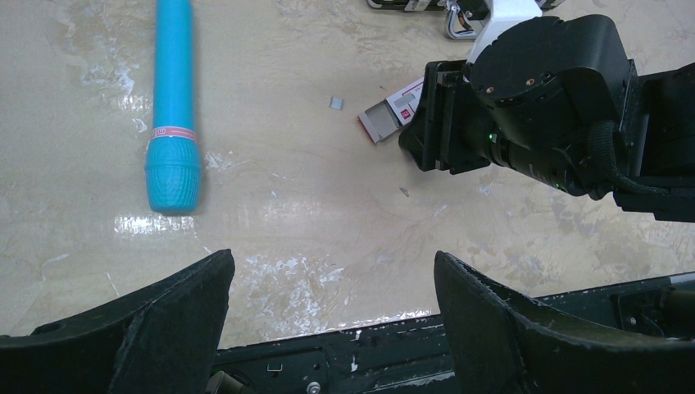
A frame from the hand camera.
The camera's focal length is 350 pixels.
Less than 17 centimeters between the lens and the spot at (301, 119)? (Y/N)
N
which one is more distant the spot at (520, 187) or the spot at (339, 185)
spot at (520, 187)
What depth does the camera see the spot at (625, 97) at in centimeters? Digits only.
19
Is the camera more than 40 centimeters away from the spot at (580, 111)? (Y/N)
N
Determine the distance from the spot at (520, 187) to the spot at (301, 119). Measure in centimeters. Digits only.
30
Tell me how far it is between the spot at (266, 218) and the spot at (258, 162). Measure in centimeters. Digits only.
6
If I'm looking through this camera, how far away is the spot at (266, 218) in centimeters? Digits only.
35
